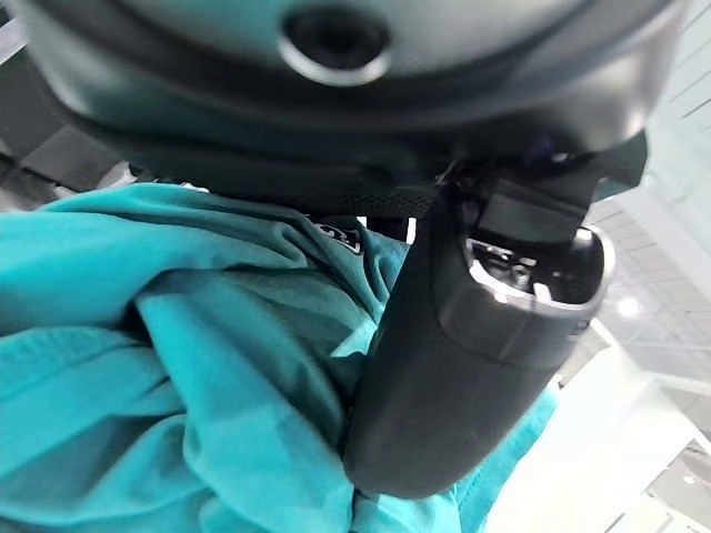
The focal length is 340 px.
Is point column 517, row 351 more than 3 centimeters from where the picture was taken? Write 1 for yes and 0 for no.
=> 1
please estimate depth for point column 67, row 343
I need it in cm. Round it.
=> It's roughly 8 centimeters from the lens.
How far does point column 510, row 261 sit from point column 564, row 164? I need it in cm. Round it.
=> About 2 centimeters.
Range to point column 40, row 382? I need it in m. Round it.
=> 0.07 meters from the camera.
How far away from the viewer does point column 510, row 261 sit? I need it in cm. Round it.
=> Somewhere near 7 centimeters.
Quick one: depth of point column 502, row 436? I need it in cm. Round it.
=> The depth is 8 centimeters.
